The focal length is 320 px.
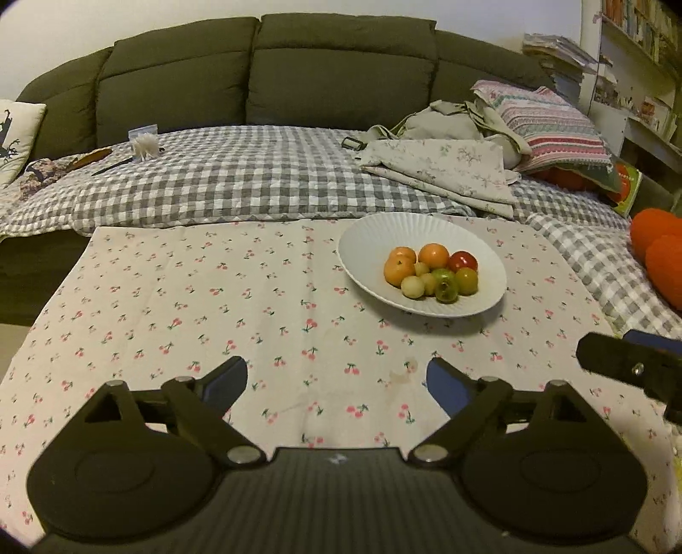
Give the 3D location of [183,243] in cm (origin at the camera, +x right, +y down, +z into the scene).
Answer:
(-23.7, -6.7, 44.8)

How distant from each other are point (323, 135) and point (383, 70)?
12.57 inches

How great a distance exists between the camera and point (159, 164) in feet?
1.771

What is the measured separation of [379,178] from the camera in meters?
0.539

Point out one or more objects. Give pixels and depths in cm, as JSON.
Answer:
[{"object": "red tomato", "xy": [464, 260], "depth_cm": 36.6}, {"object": "white ribbed plate", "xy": [375, 243], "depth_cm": 42.3}, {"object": "dark sofa", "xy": [298, 81], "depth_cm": 83.1}, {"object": "grey checked blanket", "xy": [255, 179], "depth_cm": 50.1}, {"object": "striped pillow", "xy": [550, 124], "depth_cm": 58.2}, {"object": "cherry-print cloth", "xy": [213, 307], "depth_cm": 34.8}]

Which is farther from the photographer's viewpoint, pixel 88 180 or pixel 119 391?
pixel 88 180

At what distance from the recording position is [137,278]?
0.378 metres

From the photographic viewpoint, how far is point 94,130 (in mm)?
801

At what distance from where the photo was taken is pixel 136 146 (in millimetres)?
558

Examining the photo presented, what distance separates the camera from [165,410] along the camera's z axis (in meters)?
0.080

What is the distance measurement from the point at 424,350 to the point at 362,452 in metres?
0.267

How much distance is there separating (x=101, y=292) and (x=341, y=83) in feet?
2.831

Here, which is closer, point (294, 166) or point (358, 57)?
point (294, 166)

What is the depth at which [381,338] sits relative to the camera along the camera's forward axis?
1.073ft

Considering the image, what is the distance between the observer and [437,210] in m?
0.511

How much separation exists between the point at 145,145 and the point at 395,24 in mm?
866

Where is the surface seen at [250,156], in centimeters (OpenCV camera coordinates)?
(-16.7, -25.2, 56.4)

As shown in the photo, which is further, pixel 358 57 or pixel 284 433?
pixel 358 57
